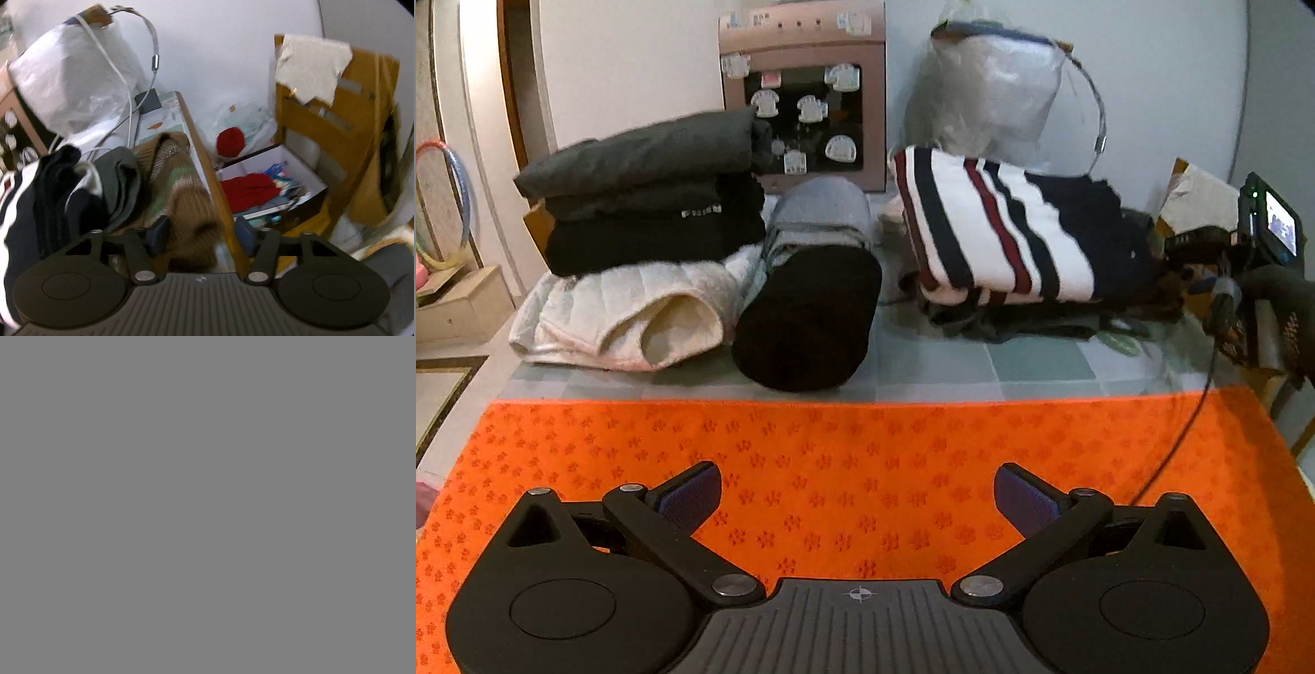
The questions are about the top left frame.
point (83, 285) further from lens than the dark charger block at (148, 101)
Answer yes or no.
no
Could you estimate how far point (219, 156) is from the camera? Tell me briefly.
Looks like 21.8 inches.
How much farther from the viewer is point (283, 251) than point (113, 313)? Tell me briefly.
That's about 1.7 inches.
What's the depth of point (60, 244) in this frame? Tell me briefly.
Looks like 4.0 inches.
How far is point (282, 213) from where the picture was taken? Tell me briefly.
Its depth is about 16.0 inches.
